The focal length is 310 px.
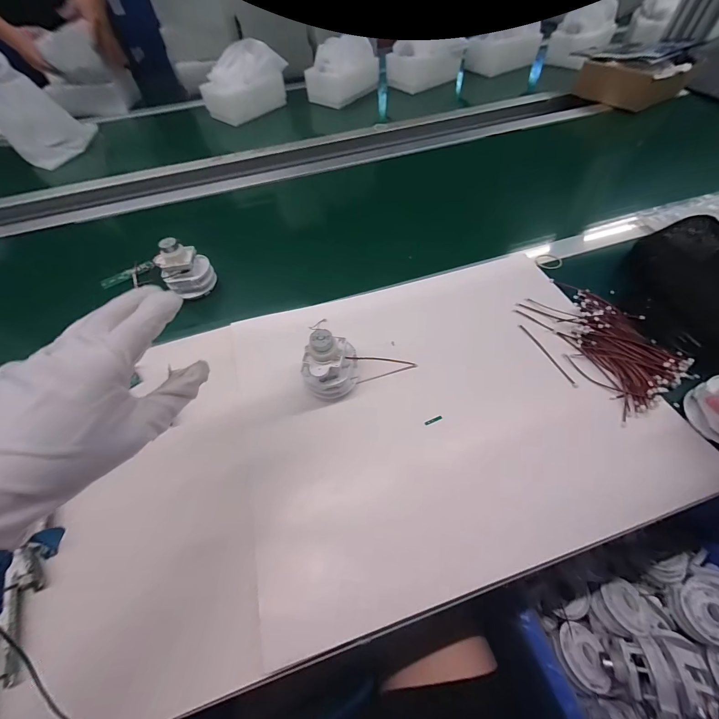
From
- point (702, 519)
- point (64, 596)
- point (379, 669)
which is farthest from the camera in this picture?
point (702, 519)

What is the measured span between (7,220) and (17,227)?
0.127 feet

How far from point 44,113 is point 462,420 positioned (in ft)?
4.073

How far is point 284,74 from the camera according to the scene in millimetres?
920

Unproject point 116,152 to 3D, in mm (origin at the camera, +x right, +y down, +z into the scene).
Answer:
(-757, -645, 968)

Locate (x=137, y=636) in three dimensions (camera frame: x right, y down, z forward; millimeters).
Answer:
(-217, 271, 304)

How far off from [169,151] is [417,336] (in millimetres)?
1255

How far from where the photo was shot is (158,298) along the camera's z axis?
0.707 ft

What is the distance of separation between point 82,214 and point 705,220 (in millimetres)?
1080

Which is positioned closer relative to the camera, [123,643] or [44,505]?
[44,505]

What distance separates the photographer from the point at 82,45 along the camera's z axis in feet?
2.959

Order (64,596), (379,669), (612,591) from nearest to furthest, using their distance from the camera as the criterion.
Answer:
(64,596)
(379,669)
(612,591)

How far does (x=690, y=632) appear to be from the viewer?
1.495ft

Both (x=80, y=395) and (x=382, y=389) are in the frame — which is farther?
(x=382, y=389)

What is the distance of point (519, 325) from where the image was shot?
0.429 m

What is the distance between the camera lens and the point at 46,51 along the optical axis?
0.905 m

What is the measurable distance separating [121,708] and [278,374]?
0.339m

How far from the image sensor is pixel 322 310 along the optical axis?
0.452 meters

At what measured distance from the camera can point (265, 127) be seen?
3.210 feet

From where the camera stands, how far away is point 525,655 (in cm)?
38.5

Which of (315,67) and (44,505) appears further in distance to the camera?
(315,67)

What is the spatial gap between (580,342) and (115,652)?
1.985ft

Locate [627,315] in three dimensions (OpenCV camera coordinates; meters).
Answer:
(0.360, -0.059, 0.417)
